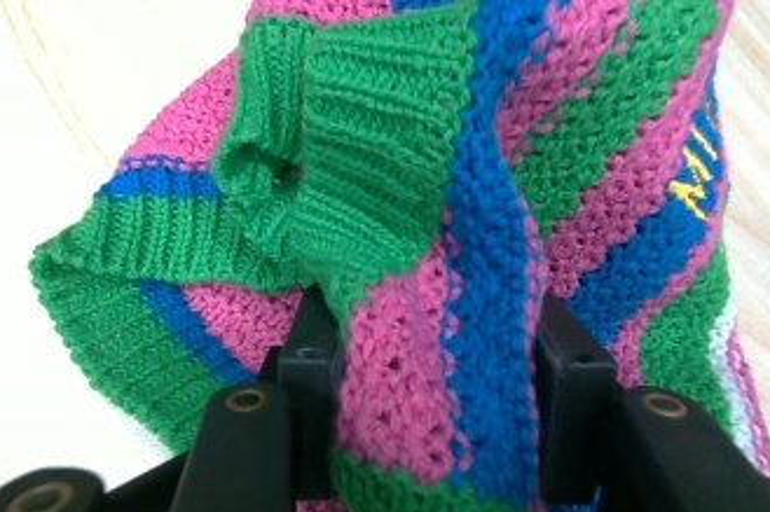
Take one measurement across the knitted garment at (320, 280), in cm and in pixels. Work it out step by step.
Real size ≈ 13.0 cm
Opposite edges: (36, 280), (726, 280)
Apparent size = 726 - 36 = 690 px
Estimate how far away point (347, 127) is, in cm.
7.5
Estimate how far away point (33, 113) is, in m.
0.111
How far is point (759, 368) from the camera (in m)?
0.121
